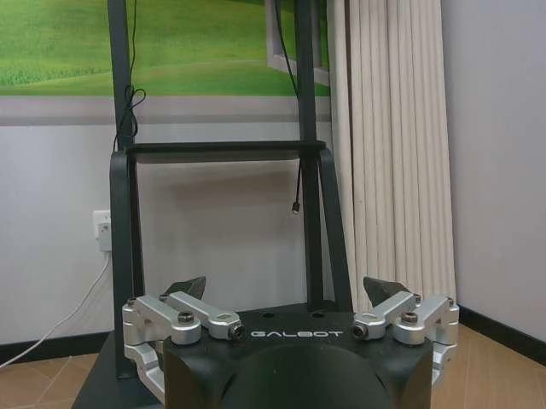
**Measure how far pixel (95,188) and pixel (474,246) are from each other. Use mm.**
1163 millimetres

**Is the camera closer to pixel (448,13) than to pixel (332,216)?**
nope

**Which one's further back, pixel (217,256) or pixel (119,80)?**
pixel (217,256)

**Distance of pixel (119,80) relative to pixel (493,76) in mm?**
1011 millimetres

**Give me the range from the camera to pixel (474,246). Use mm.**
1021 millimetres

**Need depth of pixel (493,76) from the camera. Use mm.**
916 millimetres

**Give me the range from the camera to pixel (95,188). Use mm.**
980 millimetres

